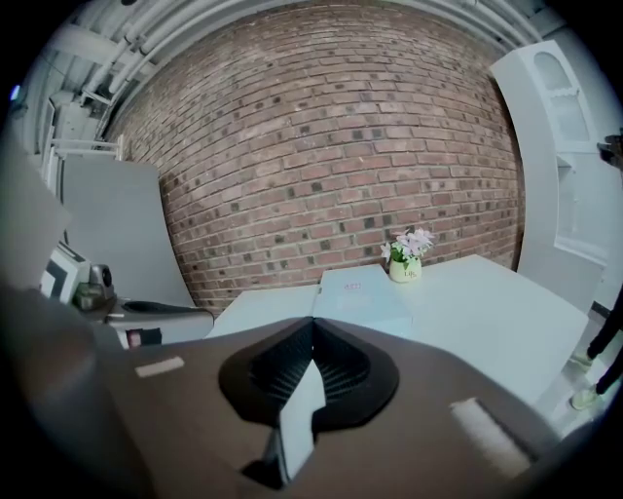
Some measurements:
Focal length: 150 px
<question>Looking from the camera, how much further away is the spot at pixel (x=195, y=240) than the spot at pixel (x=442, y=230)? No need to be exact. Spell it out.</question>
<answer>Eleven centimetres.</answer>
<question>Looking from the camera, how much further away is the spot at pixel (x=232, y=249) than the spot at pixel (x=398, y=149)? No need to be exact. Spell it out.</question>
<answer>Seventeen centimetres.</answer>
<question>What distance is the spot at pixel (x=270, y=294) from the camera at? No need to be exact. Spell it out.</question>
<answer>Sixty-two centimetres.</answer>
<question>need distance the spot at pixel (x=429, y=177) to the spot at pixel (x=270, y=294)
No need to be exact. Spell it out.</question>
<answer>Eighty-five centimetres.</answer>
